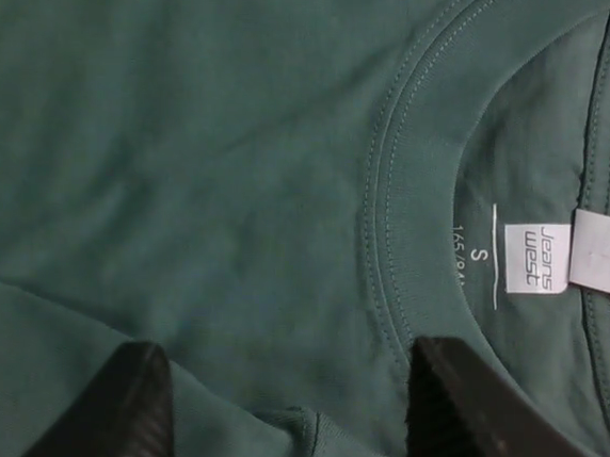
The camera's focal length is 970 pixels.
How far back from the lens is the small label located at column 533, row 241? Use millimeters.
281 millimeters
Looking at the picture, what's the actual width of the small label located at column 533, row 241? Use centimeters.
1.9 centimeters
